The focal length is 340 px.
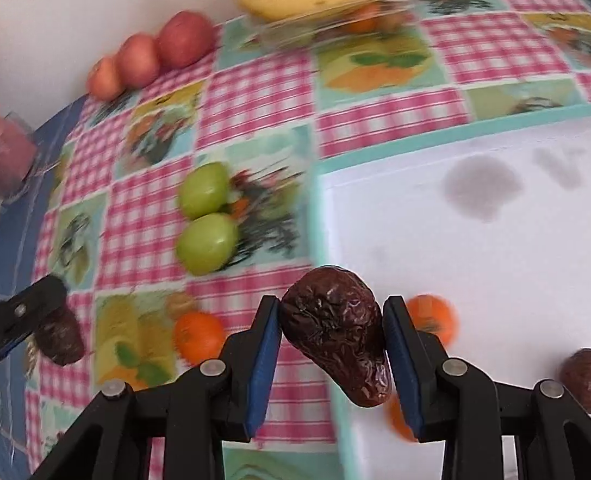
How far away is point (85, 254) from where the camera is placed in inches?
12.65

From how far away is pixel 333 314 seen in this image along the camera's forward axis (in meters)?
0.106

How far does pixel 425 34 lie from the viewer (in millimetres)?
268

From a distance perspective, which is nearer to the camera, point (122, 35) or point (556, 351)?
point (556, 351)

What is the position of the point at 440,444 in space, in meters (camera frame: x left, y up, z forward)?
(-0.081, -0.123, 0.157)

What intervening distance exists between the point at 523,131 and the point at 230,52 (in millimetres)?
341

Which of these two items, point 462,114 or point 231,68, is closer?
point 462,114

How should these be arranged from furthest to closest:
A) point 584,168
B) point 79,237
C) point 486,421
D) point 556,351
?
point 79,237, point 584,168, point 556,351, point 486,421

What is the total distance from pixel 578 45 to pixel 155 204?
0.459 m

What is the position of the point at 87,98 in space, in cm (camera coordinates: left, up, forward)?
(39.0, 24.9, 48.5)

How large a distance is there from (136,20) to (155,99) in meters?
0.166

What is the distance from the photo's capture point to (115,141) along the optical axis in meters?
0.367

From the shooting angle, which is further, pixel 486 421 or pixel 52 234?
pixel 52 234

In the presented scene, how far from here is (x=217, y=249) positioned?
0.228 m

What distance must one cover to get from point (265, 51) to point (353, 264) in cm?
27.5

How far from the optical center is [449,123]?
0.225 meters

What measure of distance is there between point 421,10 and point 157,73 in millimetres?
352

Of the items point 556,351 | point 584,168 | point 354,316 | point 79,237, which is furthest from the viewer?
point 79,237

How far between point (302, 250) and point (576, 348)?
0.651ft

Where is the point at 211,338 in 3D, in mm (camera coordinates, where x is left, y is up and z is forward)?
(56, -65, 208)

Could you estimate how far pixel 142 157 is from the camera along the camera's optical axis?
334 mm

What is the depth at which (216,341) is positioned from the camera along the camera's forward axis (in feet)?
0.687

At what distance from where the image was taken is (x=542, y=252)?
171mm
